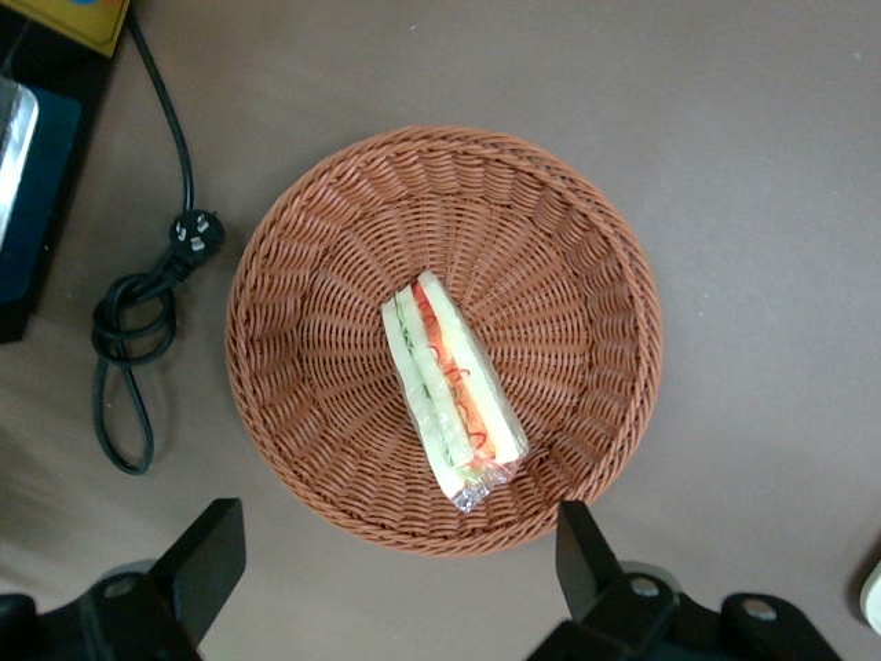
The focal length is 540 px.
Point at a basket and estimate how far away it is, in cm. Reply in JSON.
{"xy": [318, 346], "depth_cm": 40.4}
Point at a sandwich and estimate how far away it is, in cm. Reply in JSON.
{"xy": [448, 387], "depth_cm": 31.8}
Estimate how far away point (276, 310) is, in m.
0.381
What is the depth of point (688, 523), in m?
0.424
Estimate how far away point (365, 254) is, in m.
0.386
